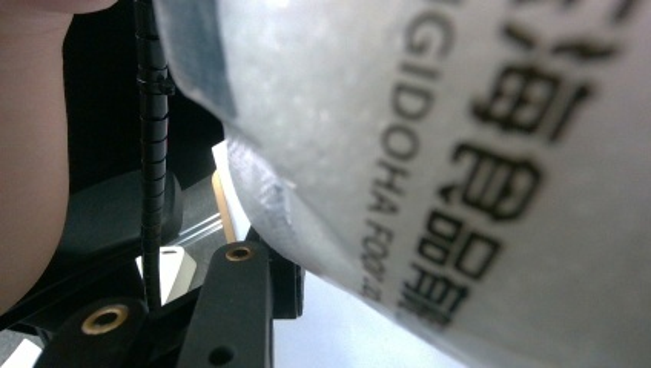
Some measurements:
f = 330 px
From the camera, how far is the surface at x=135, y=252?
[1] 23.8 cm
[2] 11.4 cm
1
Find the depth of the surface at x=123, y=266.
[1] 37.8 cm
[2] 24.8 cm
2
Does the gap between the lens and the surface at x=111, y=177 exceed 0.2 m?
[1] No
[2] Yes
2
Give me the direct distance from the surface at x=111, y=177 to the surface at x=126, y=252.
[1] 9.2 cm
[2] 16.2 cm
1
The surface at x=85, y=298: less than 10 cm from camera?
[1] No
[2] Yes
1
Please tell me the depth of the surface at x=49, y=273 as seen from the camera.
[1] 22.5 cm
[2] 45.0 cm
1
